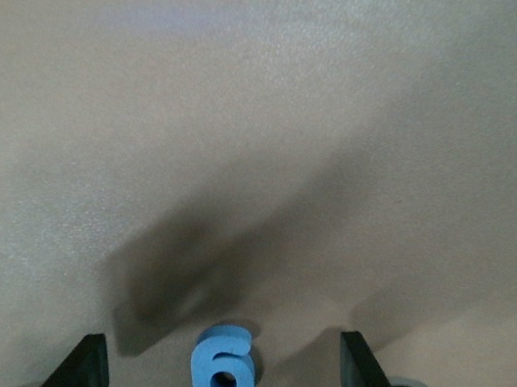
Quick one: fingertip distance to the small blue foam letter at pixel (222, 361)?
15 millimetres
